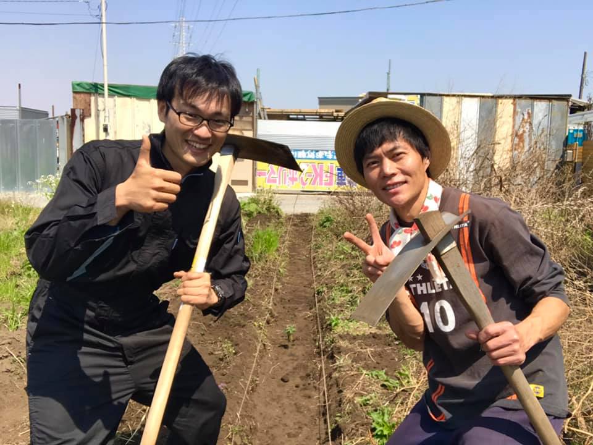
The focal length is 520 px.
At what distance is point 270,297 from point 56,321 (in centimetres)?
431

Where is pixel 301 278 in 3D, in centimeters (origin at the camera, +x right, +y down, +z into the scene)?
(7, 85, 795)

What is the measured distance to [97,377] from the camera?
7.48 ft

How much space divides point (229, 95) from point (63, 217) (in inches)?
33.6

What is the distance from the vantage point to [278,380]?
15.3 feet

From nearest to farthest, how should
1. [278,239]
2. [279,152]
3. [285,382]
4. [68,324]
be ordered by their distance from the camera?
[68,324], [279,152], [285,382], [278,239]

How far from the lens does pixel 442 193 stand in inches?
77.1

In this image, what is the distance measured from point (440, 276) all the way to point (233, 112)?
1.15 metres

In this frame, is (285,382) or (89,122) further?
(89,122)

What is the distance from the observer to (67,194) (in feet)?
6.75

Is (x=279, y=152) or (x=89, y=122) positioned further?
(x=89, y=122)

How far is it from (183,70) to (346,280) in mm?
4857

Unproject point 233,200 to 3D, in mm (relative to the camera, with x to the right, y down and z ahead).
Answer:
(-317, -111, 2631)

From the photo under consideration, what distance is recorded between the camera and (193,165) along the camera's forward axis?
230 cm

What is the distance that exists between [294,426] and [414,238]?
280cm

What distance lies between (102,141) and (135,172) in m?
0.54

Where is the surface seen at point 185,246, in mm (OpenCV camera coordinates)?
(-517, 111, 2428)

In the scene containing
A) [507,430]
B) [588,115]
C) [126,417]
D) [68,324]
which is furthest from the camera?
[588,115]

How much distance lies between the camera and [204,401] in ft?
8.41

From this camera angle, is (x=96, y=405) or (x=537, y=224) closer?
(x=96, y=405)

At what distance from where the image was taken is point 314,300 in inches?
264

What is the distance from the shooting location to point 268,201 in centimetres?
1302

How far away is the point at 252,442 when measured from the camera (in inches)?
144
